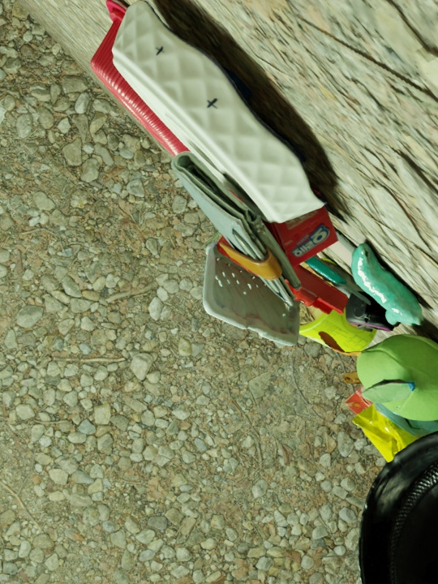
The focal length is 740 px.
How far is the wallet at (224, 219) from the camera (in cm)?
62.8
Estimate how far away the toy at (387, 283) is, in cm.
69.3
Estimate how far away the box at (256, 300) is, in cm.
83.9
